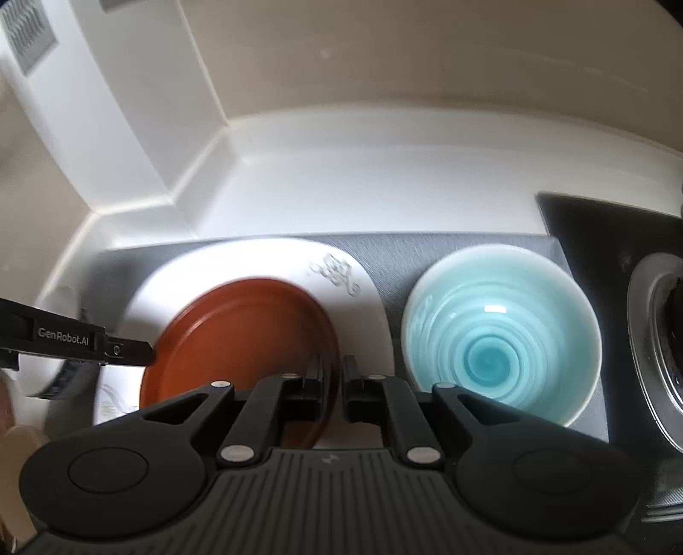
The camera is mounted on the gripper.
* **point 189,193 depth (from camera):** 0.306 m
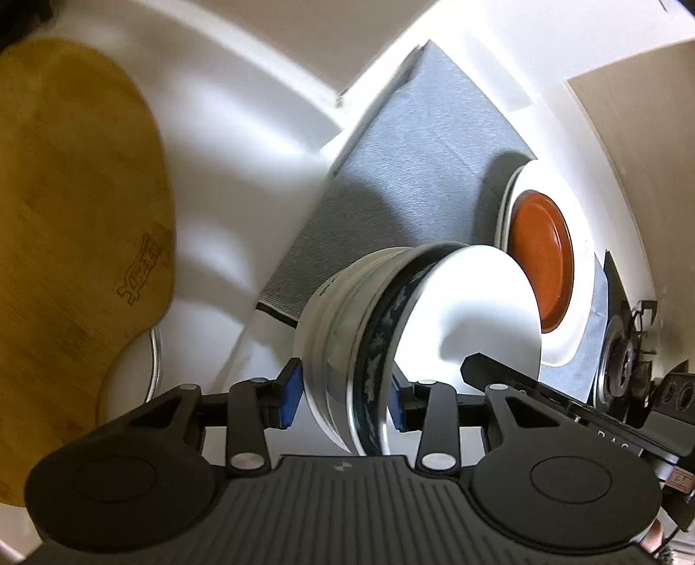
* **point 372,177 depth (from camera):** 0.229 m
